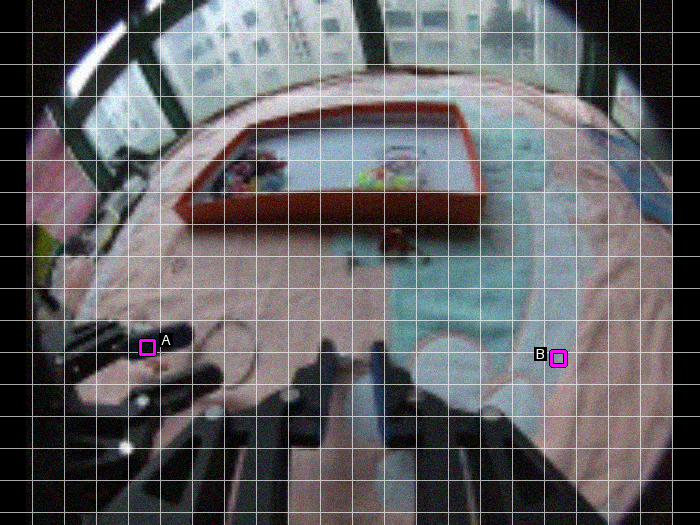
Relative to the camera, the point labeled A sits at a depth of 12 centimeters.
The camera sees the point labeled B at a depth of 10 centimeters.
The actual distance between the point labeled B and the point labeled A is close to 25 centimeters.
